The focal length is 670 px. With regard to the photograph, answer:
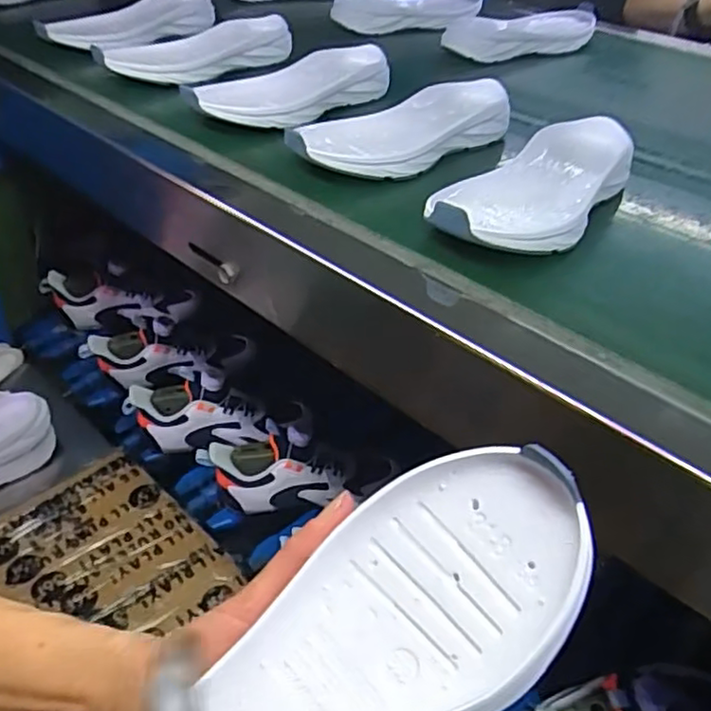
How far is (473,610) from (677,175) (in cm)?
45.0

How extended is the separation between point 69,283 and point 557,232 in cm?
79.1

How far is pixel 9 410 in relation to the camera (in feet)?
2.51

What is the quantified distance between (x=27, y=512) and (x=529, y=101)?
689 mm

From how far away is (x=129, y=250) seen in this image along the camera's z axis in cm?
96.5

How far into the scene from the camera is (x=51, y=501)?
2.411 ft

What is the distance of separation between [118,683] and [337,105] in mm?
526

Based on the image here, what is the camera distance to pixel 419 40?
0.88 meters

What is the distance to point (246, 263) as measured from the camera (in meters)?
0.80

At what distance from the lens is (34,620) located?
11.55 inches

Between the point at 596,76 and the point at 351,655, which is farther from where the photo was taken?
the point at 596,76

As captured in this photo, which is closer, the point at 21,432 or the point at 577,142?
the point at 577,142

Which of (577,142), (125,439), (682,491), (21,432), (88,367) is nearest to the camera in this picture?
(577,142)

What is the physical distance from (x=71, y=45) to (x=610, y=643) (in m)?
0.89

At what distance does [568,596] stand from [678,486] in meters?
0.47

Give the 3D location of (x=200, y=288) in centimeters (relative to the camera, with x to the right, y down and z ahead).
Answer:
(-23.6, -10.2, 102.2)

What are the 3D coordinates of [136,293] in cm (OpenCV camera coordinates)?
(-32.7, -9.3, 100.6)

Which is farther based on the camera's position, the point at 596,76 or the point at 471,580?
the point at 596,76

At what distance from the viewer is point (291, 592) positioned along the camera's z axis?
0.27m

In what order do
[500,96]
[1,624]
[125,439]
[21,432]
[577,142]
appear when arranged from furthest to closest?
[125,439] → [21,432] → [500,96] → [577,142] → [1,624]

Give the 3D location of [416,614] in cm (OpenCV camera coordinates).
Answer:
(2.4, 10.0, 25.8)

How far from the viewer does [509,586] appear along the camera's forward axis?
9.75 inches

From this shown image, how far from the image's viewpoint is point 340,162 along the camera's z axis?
0.50m
